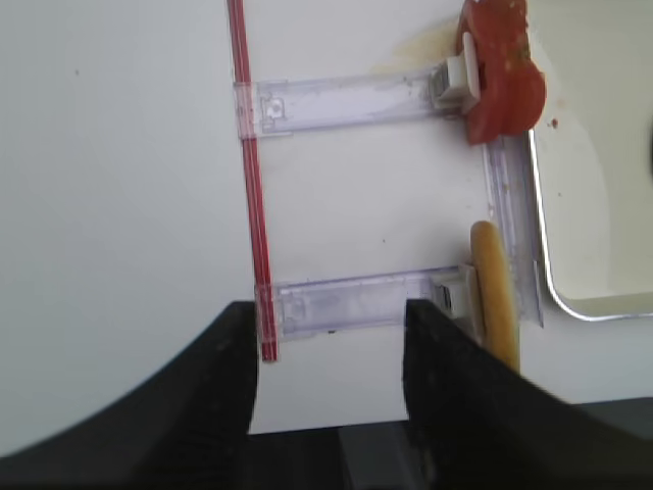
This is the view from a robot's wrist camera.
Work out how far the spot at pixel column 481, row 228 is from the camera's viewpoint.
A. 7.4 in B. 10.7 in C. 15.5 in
B.
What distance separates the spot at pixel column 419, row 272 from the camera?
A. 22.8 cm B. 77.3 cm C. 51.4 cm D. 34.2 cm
D.
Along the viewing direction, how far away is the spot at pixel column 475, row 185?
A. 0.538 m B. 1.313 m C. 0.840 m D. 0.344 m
D.
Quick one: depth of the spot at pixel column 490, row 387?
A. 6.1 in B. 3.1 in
B.
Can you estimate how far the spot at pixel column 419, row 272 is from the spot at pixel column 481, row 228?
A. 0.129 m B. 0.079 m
B.
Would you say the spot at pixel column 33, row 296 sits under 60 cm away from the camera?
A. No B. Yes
B.
